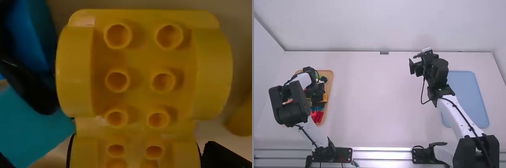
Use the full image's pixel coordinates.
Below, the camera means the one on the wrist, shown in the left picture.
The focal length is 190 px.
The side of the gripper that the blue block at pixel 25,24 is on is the left.
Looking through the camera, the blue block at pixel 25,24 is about 6.5 centimetres away.
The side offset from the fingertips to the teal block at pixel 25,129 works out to 3.5 centimetres left.
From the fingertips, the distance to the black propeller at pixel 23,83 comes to 5.4 centimetres.
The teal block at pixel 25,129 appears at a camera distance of 7.6 centimetres.
